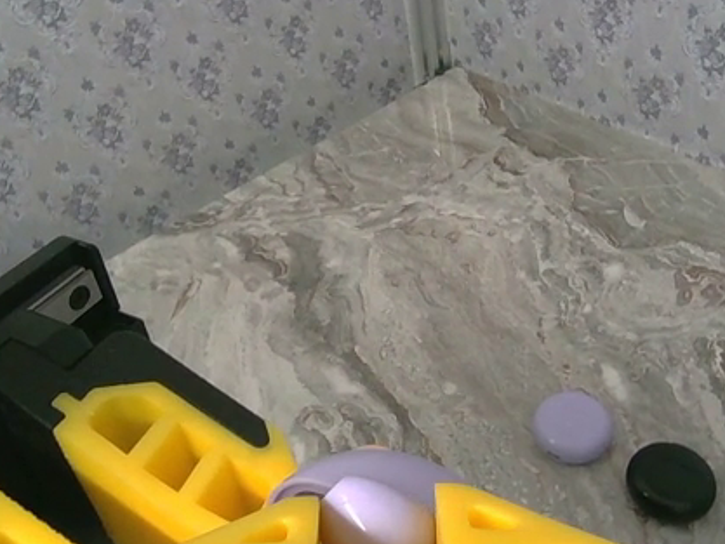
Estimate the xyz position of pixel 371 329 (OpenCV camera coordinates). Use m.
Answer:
(0.007, 0.046, 0.548)

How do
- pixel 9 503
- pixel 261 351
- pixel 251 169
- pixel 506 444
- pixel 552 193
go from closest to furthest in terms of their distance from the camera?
1. pixel 9 503
2. pixel 506 444
3. pixel 261 351
4. pixel 552 193
5. pixel 251 169

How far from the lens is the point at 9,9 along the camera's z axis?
58.7cm

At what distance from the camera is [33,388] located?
12.7 centimetres

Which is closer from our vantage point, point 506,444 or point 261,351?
point 506,444

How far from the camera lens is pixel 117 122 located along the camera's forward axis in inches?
27.26

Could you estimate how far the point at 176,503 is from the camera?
0.119m

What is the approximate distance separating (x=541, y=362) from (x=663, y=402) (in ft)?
0.281

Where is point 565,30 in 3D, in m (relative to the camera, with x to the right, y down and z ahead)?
(0.213, -0.253, 0.704)

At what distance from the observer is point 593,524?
40.1cm

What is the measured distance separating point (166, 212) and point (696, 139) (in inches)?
22.16

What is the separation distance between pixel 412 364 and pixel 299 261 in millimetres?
167

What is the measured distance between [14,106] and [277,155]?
30.0cm

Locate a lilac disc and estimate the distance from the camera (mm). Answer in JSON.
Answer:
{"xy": [572, 424], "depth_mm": 431}

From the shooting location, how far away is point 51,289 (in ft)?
0.505

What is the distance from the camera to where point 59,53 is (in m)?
0.629

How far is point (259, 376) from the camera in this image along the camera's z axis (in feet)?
1.750

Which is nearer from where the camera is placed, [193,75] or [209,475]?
[209,475]

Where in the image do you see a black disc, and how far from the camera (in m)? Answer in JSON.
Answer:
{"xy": [671, 480], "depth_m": 0.391}
